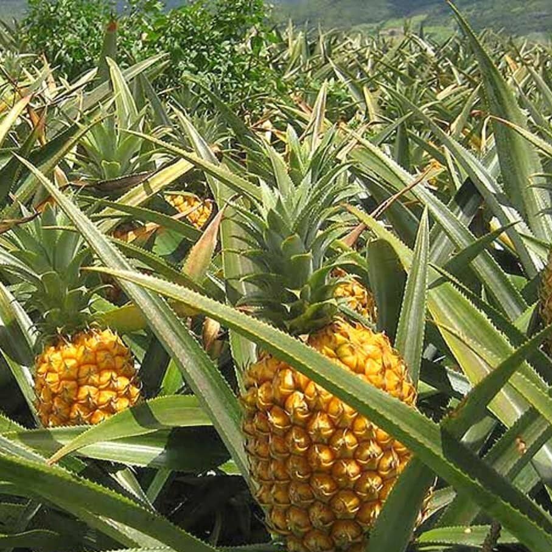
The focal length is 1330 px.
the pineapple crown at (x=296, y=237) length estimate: 11.9 centimeters
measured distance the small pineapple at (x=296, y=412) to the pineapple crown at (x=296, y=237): 10.6 centimeters
